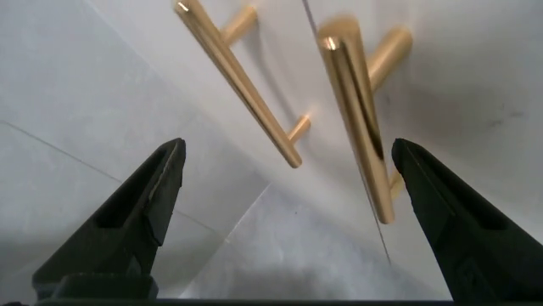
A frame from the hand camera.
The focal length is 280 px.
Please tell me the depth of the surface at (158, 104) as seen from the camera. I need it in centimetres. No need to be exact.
58 centimetres.
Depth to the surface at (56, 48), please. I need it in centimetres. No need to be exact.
42 centimetres.
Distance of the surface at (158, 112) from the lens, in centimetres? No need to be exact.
59 centimetres.
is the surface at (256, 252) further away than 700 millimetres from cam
Yes.
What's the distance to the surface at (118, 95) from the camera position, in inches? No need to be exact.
20 inches.
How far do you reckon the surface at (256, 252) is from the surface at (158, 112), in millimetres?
581 millimetres.
